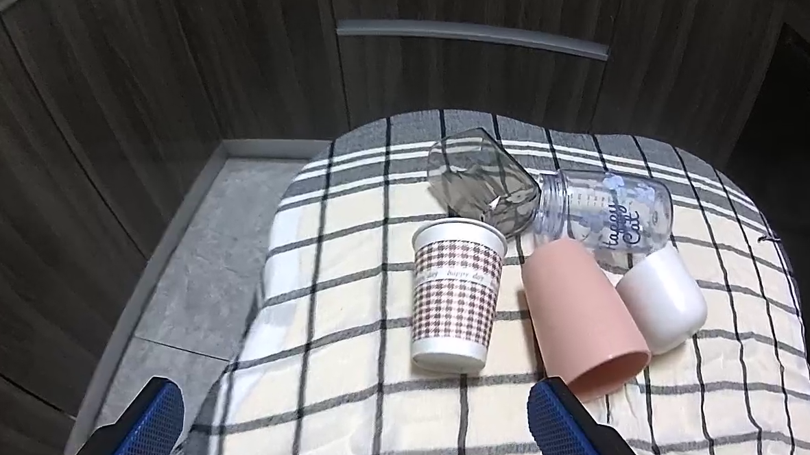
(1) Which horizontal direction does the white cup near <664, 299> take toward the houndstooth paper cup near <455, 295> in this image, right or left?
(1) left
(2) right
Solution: (1) left
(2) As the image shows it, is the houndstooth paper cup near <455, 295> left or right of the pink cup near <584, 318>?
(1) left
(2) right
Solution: (1) left
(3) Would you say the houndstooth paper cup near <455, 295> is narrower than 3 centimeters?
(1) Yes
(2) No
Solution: (2) No
